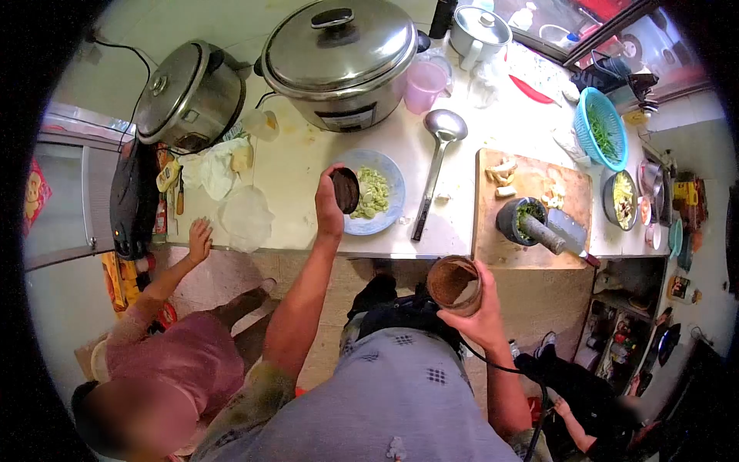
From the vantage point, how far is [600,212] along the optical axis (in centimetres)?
60.8

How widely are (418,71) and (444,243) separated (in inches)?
16.80

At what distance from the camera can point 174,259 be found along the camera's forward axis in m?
1.608

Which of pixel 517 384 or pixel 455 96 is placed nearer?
pixel 517 384

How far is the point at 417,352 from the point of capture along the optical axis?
366 millimetres

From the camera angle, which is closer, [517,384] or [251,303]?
[517,384]

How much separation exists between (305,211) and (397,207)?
0.787ft

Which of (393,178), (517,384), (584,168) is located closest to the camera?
(517,384)

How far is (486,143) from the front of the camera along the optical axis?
0.571m

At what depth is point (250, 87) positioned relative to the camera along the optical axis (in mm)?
528

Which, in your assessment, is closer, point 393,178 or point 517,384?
point 517,384

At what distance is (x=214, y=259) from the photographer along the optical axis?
4.717 feet

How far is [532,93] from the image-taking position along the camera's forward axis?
56.2 centimetres

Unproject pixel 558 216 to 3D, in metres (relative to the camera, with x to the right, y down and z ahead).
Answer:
(0.521, -0.069, 0.568)

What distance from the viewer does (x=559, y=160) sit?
1.938 feet

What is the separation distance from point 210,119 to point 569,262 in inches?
45.65

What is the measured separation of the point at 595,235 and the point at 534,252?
0.352m

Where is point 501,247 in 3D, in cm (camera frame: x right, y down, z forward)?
(30.8, 2.2, 57.2)

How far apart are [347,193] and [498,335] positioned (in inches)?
14.56

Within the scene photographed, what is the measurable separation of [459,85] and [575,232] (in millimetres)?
574

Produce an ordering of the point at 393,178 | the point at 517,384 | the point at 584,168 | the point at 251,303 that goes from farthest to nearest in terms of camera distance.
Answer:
the point at 251,303
the point at 584,168
the point at 393,178
the point at 517,384

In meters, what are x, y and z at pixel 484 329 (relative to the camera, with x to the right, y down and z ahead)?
(0.161, 0.146, 0.338)

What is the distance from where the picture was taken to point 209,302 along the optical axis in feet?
5.014
